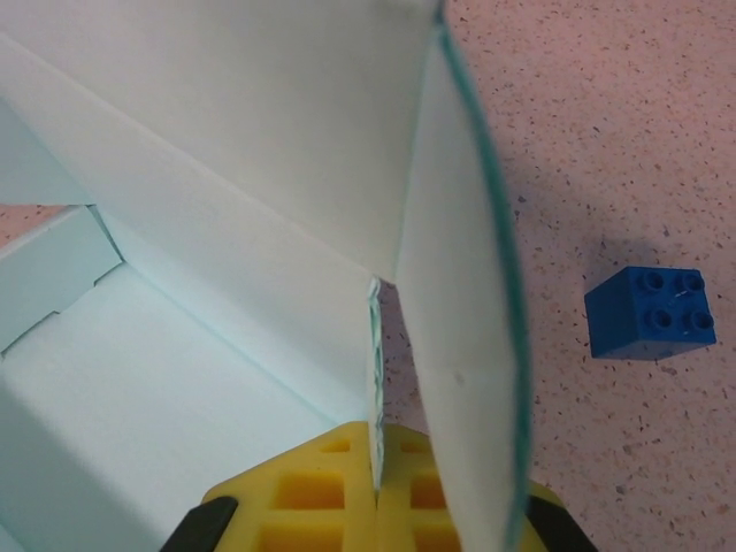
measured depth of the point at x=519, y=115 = 261 millimetres
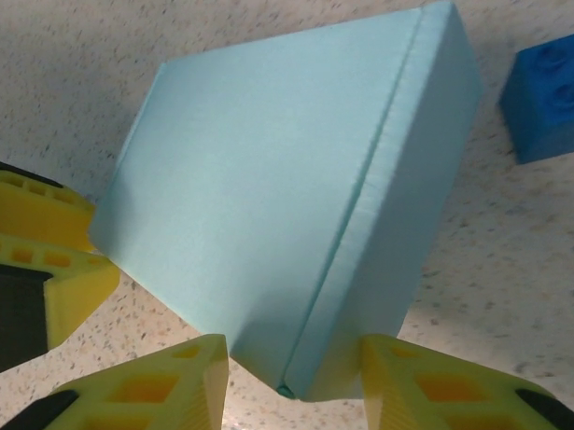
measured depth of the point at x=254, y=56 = 131 millimetres
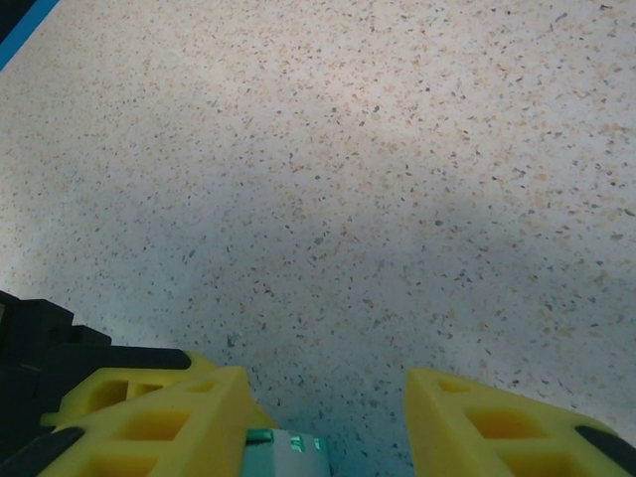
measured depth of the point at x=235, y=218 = 239 millimetres
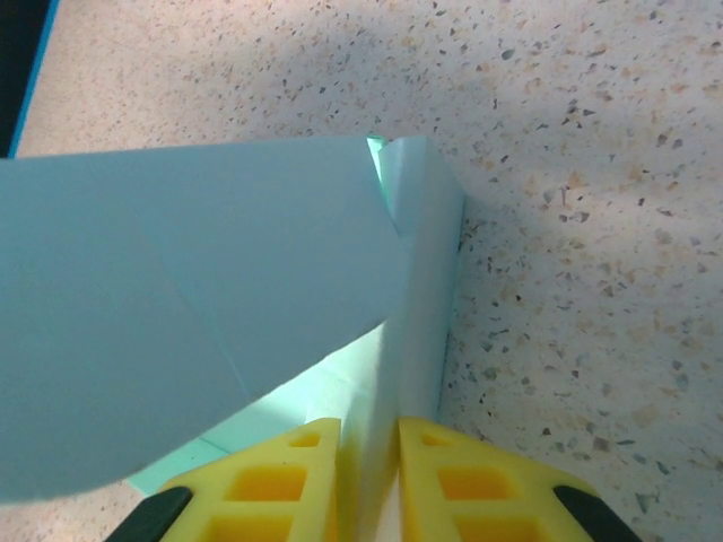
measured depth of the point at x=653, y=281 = 96 millimetres
